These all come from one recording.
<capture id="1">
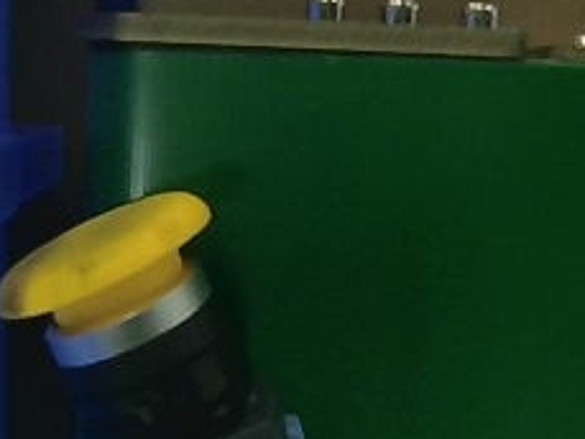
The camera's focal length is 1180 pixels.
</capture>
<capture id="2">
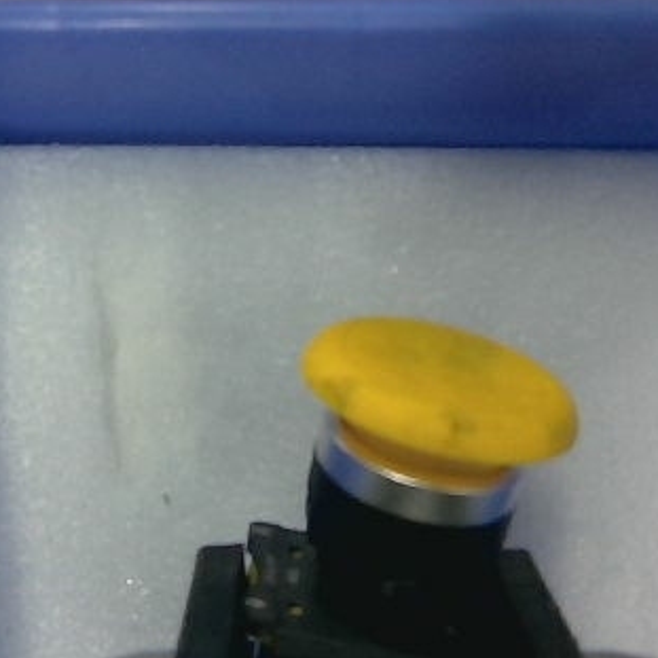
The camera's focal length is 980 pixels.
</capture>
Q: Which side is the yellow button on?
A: right
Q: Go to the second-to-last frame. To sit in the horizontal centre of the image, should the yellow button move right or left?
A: right
